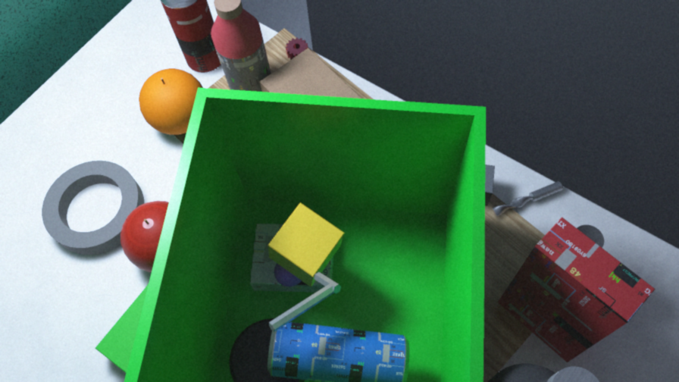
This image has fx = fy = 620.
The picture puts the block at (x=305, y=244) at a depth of 609mm.
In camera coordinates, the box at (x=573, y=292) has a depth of 540mm.
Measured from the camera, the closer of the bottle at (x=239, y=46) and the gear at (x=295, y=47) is the bottle.
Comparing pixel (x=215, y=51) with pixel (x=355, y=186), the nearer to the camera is pixel (x=355, y=186).
